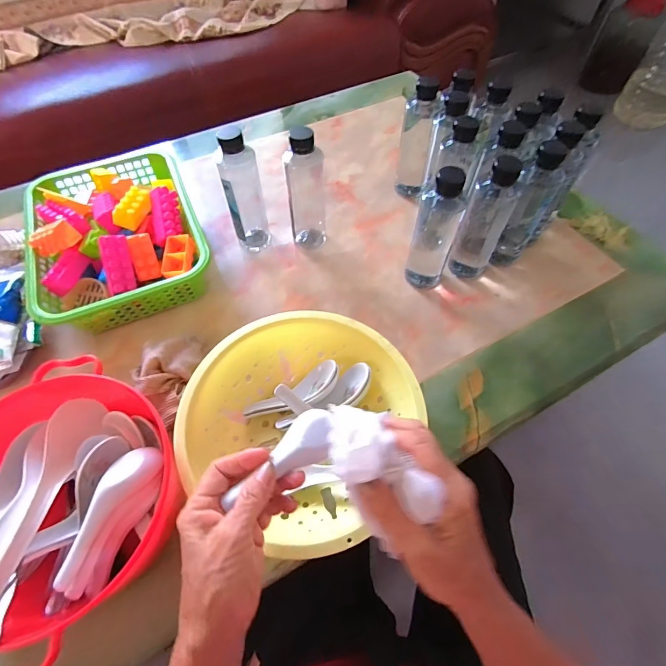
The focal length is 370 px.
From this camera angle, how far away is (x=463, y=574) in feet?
0.76

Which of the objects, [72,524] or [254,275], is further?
[254,275]

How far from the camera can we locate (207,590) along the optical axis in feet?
0.79

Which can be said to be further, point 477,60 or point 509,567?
point 477,60

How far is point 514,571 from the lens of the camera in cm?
45.6

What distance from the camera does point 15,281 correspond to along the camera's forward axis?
49.9 cm

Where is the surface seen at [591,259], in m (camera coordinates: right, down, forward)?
(0.390, -0.112, 0.559)

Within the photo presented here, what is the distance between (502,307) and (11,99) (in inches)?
52.43

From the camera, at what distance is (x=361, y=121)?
774 mm

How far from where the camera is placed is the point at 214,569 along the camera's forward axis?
9.64 inches

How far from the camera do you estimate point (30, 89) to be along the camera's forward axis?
3.320 feet

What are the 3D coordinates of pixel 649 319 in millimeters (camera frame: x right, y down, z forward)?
(435, -18, 511)

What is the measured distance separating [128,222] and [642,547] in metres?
1.91

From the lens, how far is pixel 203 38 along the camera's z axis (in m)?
1.09

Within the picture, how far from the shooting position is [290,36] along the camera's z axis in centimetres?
114.2

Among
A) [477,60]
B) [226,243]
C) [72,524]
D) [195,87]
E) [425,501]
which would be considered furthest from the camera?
[477,60]

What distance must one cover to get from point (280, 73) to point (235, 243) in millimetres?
790

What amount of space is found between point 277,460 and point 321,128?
28.03 inches

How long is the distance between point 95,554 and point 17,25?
156.5cm

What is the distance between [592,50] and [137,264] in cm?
218.0

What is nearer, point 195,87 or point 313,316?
point 313,316

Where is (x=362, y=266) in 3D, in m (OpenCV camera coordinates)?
(0.046, -0.104, 0.575)

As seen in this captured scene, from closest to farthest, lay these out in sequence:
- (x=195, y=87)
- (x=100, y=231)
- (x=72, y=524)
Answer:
(x=72, y=524)
(x=100, y=231)
(x=195, y=87)
